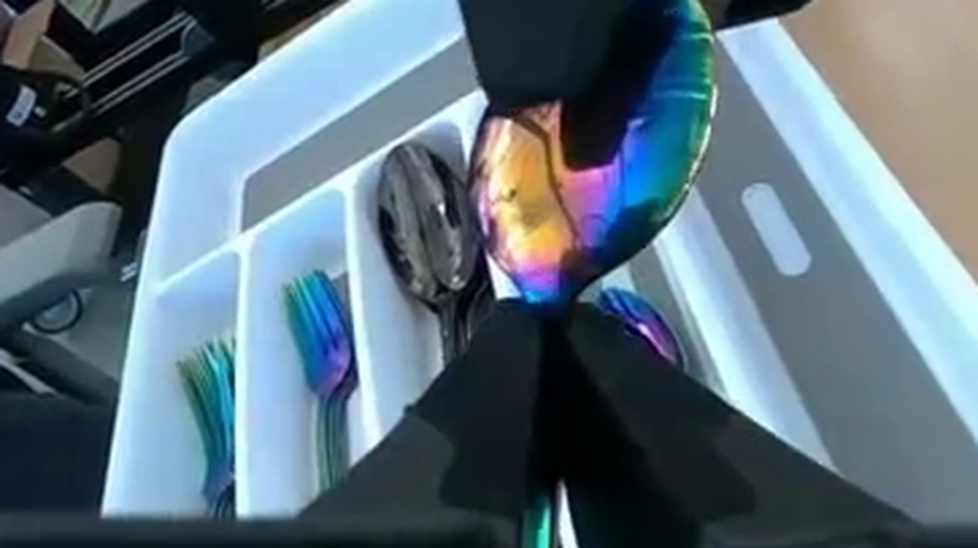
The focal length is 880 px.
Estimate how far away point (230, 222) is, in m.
0.446
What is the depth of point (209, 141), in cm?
44.9
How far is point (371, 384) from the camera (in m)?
0.291
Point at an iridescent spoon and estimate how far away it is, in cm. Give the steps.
Position in the image: (584, 163)
Edge pixels: (487, 244), (712, 59)
Size in the image = √((712 - 487)² + (244 - 59)²) = 291 px
Actual size ≈ 3.3 cm
Distance = focal length × actual size / size in the image = 880 × 3.3 / 291 = 10.0 cm
